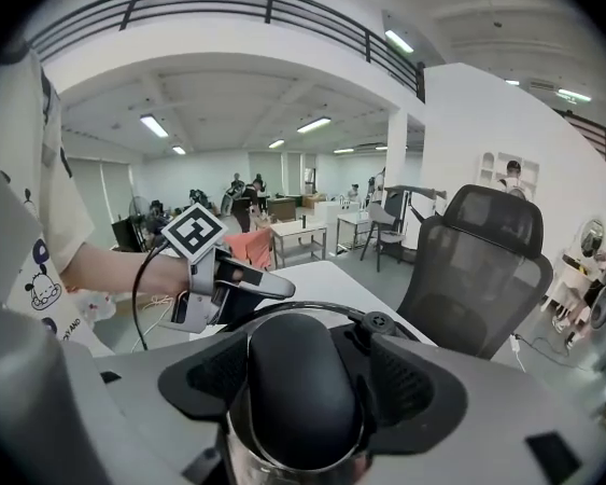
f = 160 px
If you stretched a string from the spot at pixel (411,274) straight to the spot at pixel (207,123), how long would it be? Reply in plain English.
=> Roughly 519 cm in a straight line.
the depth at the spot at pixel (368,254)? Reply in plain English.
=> About 250 cm.
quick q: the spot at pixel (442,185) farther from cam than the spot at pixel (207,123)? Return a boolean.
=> false
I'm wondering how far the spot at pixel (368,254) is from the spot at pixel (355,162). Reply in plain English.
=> Around 506 cm.
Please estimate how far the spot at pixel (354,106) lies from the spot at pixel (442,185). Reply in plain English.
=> About 239 cm.
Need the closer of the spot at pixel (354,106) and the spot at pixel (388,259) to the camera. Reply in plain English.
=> The spot at pixel (388,259) is nearer the lens.
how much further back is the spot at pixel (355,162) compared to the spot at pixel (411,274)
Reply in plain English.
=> The gap is 413 cm.
